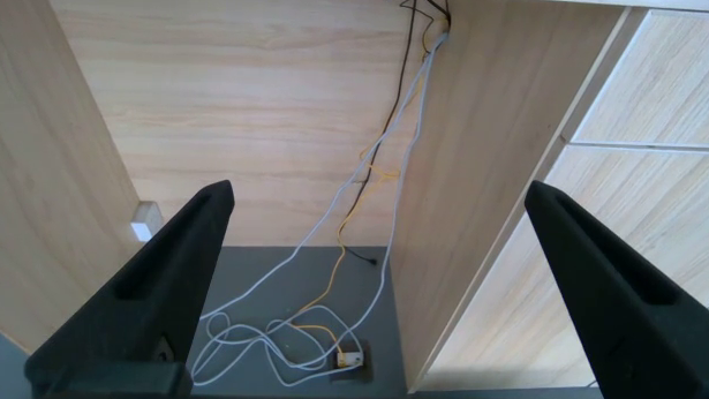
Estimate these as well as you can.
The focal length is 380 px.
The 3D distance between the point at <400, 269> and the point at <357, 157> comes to 32.6 centimeters.
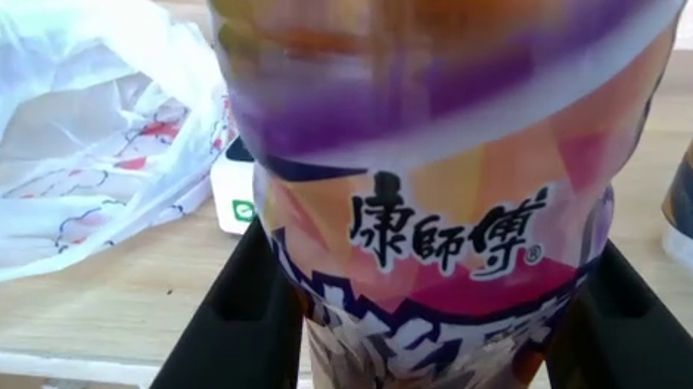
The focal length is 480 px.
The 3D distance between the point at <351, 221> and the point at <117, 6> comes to 51.3 centimeters.
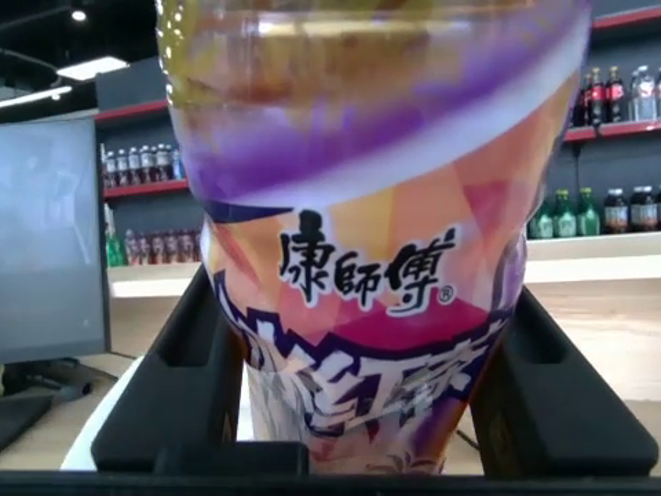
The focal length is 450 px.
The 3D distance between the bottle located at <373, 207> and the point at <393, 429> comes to 4.7 centimeters.
